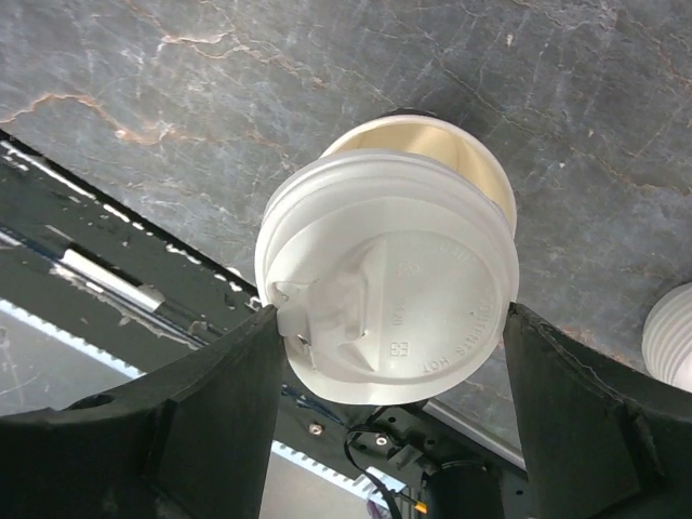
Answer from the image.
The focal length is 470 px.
Operator: Does a 5 cm opening suffice to grasp the smooth white plastic lid at <385, 267> across its width? (yes/no)
Robot: No.
